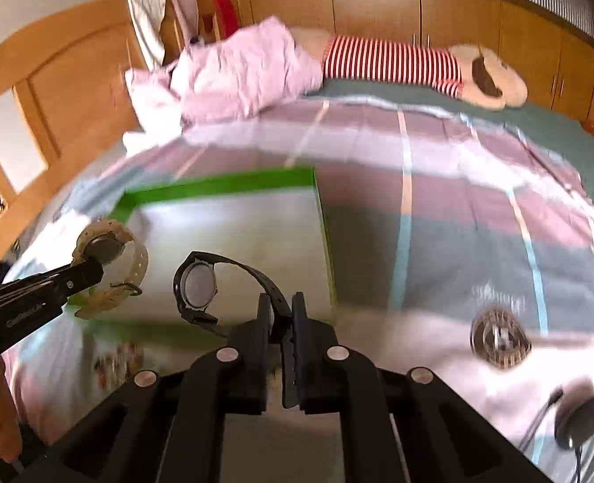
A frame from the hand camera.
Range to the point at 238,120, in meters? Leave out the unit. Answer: 0.64
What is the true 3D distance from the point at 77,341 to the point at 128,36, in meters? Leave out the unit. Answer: 0.79
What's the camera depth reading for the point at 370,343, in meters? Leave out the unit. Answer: 0.24
